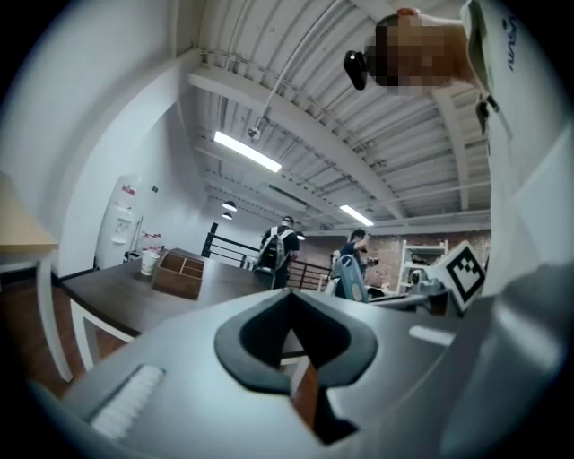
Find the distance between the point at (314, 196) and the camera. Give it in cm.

Approximately 400.9cm.

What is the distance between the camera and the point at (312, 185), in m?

Close to 3.591m.

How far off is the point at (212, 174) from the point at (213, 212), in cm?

Around 156.6cm.

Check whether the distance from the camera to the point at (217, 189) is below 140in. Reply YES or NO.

NO

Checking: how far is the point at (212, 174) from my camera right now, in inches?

Close to 172.1in.

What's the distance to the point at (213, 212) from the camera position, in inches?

201.2in.

